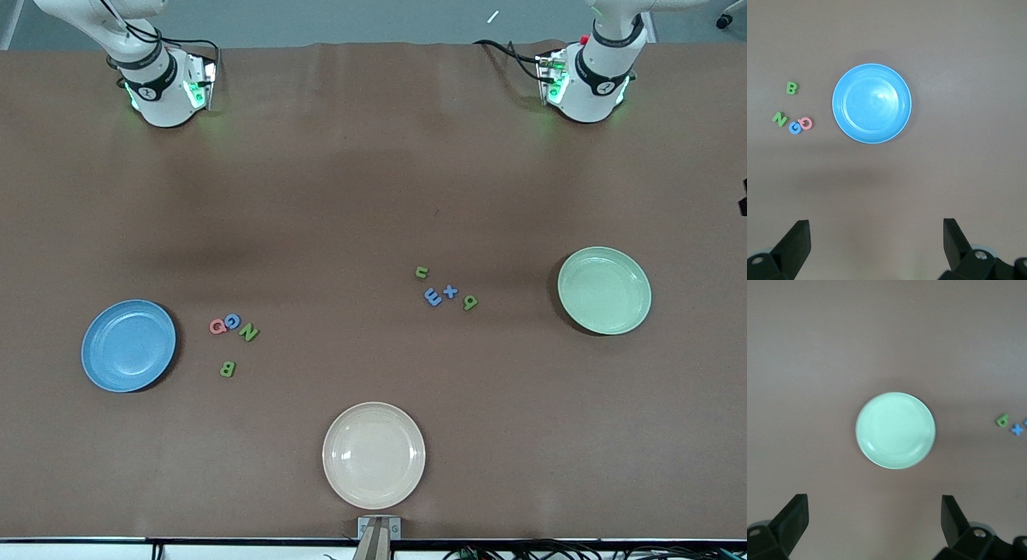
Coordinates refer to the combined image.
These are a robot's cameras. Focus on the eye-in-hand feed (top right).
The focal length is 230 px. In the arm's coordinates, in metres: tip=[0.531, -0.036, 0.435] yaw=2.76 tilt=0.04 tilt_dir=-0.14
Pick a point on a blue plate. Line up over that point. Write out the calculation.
Blue plate: pixel (872, 103)
Spot straight below the gripper: (892, 142)
Gap right in the image ≈ -0.052 m
Gap up in the image ≈ 0.102 m
Image right, in the arm's axes = (cos(yaw), sin(yaw)) = (cos(2.76), sin(2.76)) = (-0.928, 0.372)
Image up, in the arm's axes = (-sin(yaw), cos(yaw)) = (-0.372, -0.928)
Move = gap right * image right + gap up * image up = -0.052 * (-0.928, 0.372) + 0.102 * (-0.372, -0.928) = (0.010, -0.114) m
Goal = tip + move = (0.531, -0.036) + (0.010, -0.114) = (0.541, -0.150) m
Length of the move = sqrt(0.010^2 + (-0.114)^2) = 0.114 m
Lined up before the move (within 0.02 m)? 0.114 >= 0.02, so no
